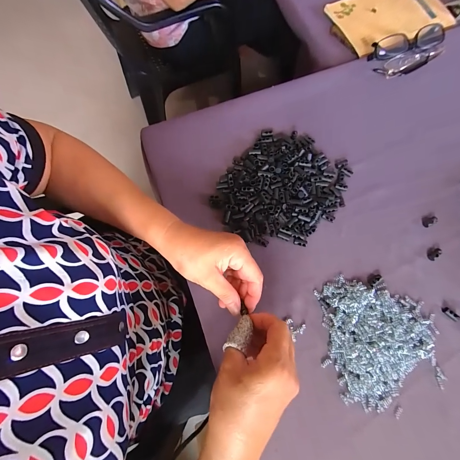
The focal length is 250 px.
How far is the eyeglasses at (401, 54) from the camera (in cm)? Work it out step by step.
Opposite edges: (367, 60), (444, 38)
True span ≈ 13.9 cm
Apparent span = sqrt((444 - 367)^2 + (60 - 38)^2) = 80 px
Depth = focal length * true span / apparent span = 250 * 13.9 / 80 = 43.4 cm
